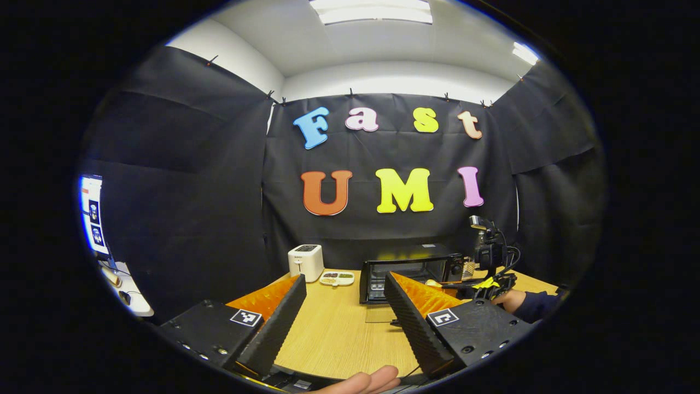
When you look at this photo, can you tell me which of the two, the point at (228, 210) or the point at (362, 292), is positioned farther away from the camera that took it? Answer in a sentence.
That's the point at (228, 210).

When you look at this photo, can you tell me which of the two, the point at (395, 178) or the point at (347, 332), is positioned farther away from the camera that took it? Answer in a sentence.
That's the point at (395, 178).

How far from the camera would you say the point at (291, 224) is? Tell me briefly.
96.1 cm, roughly.

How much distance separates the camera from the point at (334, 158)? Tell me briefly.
Around 101.4 cm.

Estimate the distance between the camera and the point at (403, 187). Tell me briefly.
93.6 cm.

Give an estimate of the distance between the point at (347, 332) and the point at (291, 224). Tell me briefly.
Just about 75.5 cm.

